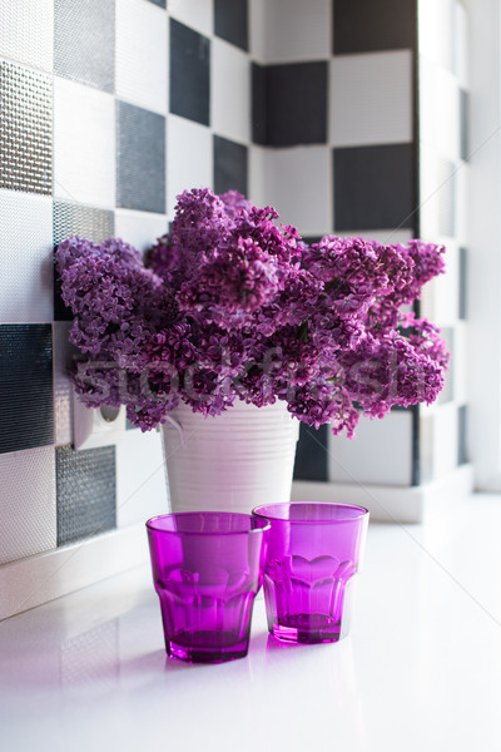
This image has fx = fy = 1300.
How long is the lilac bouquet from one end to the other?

306 millimeters.

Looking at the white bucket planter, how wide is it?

110 millimeters.

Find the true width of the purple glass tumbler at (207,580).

79 millimeters.

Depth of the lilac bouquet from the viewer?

1033 millimeters.

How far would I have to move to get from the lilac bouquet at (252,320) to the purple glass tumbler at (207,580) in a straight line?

214 millimeters.

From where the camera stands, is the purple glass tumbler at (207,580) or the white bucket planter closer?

The purple glass tumbler.

